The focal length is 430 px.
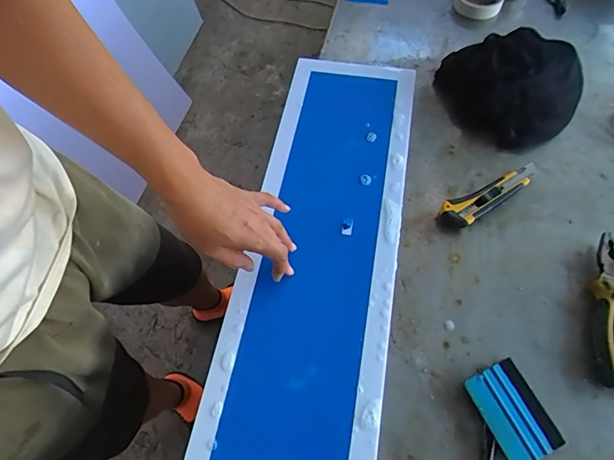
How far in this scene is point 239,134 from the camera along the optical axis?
1.623 metres

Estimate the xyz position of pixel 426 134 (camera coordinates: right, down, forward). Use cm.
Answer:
(18.1, -14.4, 64.6)

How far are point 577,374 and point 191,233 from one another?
459 millimetres

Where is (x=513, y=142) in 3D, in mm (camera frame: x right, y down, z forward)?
(306, -130, 632)

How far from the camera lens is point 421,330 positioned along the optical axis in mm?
516

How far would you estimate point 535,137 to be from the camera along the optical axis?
63.2 cm

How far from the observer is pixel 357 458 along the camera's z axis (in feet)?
1.475

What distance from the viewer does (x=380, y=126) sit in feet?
2.131

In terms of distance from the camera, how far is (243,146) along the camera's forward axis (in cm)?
159.6

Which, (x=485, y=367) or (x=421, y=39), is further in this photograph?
(x=421, y=39)

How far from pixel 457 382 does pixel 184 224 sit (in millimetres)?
350

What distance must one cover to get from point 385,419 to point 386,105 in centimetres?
45.0

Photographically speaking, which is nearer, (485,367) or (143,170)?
(143,170)

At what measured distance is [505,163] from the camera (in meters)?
0.633

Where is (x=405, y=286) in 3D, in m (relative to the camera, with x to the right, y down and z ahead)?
(0.125, 0.072, 0.542)

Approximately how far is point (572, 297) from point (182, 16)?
1.703m

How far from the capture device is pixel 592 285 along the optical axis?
52.1 cm

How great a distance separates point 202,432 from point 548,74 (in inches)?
27.41

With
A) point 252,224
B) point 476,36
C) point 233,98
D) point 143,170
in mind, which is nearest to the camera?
point 143,170

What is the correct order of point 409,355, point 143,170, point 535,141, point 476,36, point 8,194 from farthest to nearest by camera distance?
point 476,36 > point 535,141 > point 409,355 > point 143,170 > point 8,194

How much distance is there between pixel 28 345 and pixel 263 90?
147.2cm

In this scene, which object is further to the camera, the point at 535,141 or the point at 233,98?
the point at 233,98

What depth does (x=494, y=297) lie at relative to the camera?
1.745 feet
